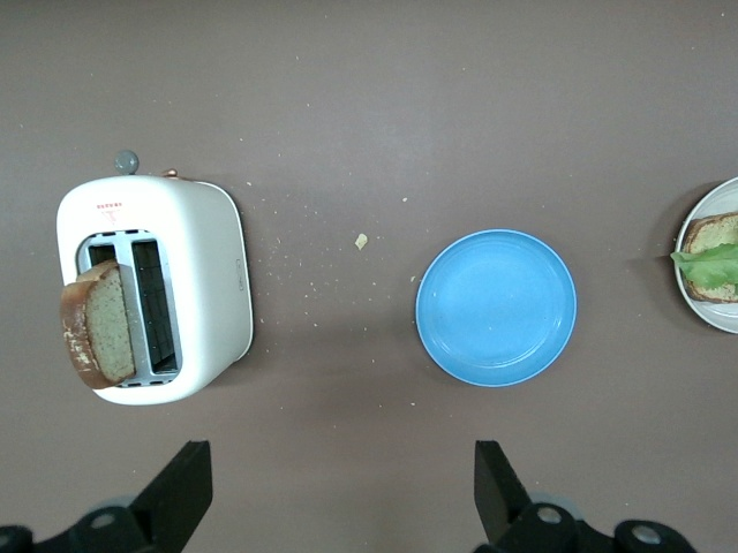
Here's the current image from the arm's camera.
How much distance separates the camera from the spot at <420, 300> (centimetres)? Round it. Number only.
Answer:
56
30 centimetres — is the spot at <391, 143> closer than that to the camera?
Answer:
no
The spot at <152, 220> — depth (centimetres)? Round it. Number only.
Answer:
41
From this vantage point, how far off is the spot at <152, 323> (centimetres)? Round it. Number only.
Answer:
44
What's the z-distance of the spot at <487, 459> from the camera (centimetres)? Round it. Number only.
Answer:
13
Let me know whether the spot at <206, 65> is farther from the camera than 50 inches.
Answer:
no
